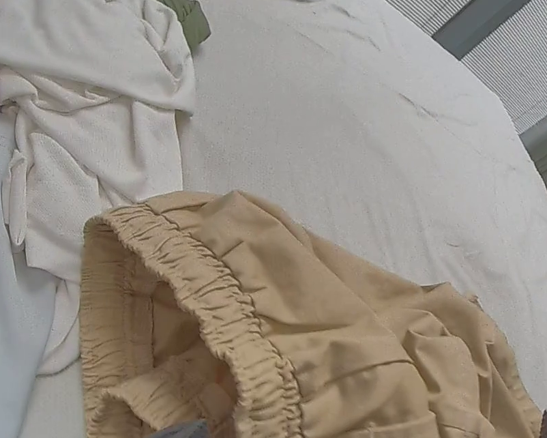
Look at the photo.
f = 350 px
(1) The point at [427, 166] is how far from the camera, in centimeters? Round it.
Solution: approx. 51 centimeters
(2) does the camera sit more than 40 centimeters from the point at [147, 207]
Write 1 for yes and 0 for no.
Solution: 0
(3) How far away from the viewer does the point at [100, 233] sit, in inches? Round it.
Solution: approx. 7 inches
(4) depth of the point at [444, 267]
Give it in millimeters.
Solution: approx. 394 millimeters
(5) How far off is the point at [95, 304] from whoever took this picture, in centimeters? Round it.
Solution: approx. 19 centimeters
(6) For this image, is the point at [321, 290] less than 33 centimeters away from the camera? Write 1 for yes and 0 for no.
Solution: 1
